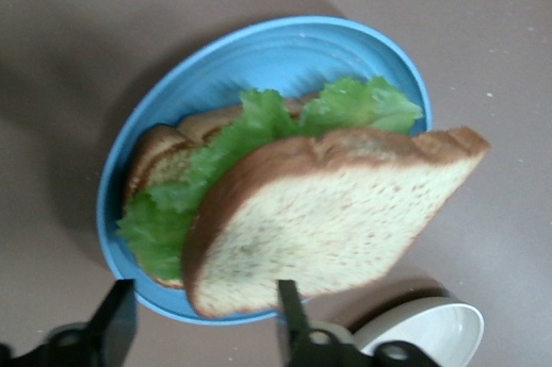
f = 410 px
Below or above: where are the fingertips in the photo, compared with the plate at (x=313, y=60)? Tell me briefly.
The fingertips appear below the plate at (x=313, y=60) in the photo.

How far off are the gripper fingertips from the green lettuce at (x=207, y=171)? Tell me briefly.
0.051m away.

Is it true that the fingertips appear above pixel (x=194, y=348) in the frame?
Yes.

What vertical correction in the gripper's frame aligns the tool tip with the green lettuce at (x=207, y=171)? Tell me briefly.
Shift 0.050m up.

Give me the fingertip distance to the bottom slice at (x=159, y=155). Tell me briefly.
My estimate: 0.067m.

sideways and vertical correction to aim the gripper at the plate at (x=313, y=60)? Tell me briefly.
0.053m to the right and 0.101m up, then it's aligned.

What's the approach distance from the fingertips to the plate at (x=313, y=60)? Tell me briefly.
I'd say 0.061m.

